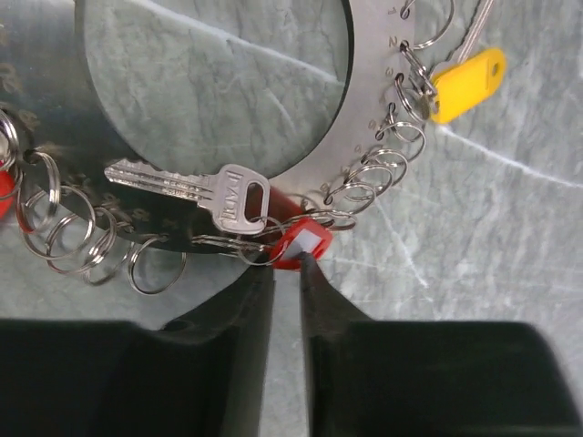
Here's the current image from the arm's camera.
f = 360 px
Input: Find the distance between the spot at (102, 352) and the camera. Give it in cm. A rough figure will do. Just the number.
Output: 3
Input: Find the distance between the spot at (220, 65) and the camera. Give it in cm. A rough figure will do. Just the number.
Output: 12
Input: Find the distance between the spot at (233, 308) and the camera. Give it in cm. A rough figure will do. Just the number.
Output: 9
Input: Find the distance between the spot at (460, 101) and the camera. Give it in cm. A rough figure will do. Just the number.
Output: 16
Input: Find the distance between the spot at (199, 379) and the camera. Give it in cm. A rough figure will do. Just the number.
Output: 5
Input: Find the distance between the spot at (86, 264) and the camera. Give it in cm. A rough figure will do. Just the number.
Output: 12
